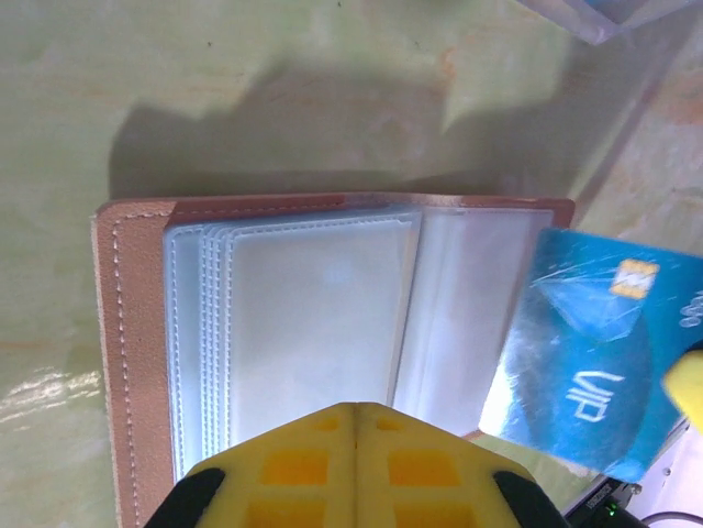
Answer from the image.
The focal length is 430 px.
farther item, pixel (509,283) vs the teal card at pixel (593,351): Pixel (509,283)
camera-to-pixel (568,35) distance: 15.3 cm
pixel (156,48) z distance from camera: 8.1 cm
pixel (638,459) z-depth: 13.8 cm
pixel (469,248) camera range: 14.0 cm
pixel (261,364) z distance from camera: 10.4 cm
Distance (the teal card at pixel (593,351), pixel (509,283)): 3.7 cm
